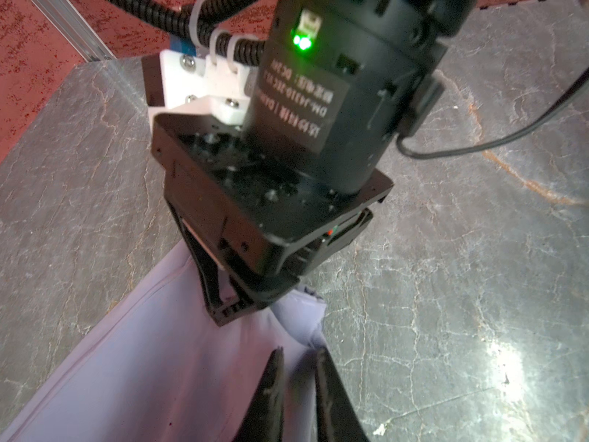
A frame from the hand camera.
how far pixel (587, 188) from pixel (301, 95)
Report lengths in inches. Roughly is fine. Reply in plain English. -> The direct distance between pixel (587, 188) and pixel (301, 95) works out to 9 inches.
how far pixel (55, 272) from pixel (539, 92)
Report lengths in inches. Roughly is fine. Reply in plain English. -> The direct distance between pixel (55, 272) and pixel (539, 92) works out to 19 inches.
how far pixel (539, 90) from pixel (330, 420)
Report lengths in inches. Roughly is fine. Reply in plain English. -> The direct distance between pixel (539, 90) and pixel (330, 420) works out to 12 inches.
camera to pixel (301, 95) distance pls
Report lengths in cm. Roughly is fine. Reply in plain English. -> Pixel (301, 95) lies at roughly 8 centimetres from the camera.
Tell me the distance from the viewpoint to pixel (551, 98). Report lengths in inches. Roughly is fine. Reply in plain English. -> Along the camera's viewing axis, pixel (551, 98) is 8 inches out.
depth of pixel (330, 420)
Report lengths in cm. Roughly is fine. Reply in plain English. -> Seen from the camera, pixel (330, 420) lies at a depth of 6 centimetres.
